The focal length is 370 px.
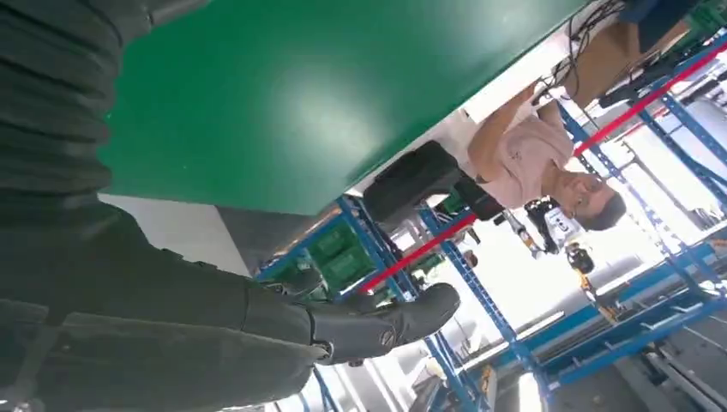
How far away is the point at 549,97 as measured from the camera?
1.217 m

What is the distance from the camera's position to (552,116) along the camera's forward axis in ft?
4.532

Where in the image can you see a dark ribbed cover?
[51, 112]

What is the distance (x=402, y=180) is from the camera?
971 millimetres

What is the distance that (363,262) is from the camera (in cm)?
281.9

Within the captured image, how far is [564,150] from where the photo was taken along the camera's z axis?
54.81 inches

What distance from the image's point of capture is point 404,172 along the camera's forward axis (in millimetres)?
971

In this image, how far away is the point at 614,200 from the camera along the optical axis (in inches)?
47.96

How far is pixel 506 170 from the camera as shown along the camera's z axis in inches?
53.37
